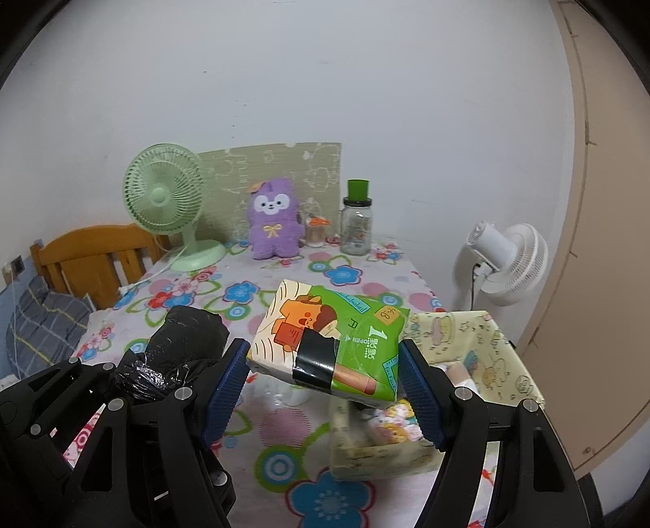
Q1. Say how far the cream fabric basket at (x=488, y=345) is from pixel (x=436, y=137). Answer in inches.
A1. 25.5 inches

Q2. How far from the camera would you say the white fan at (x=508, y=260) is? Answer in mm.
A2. 614 millimetres

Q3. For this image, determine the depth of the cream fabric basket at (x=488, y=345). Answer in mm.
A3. 245 millimetres

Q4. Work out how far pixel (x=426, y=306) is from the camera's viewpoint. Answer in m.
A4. 0.442 metres

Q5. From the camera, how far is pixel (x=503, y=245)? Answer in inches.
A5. 24.0 inches

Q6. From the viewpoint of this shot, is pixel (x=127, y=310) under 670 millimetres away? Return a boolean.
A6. true

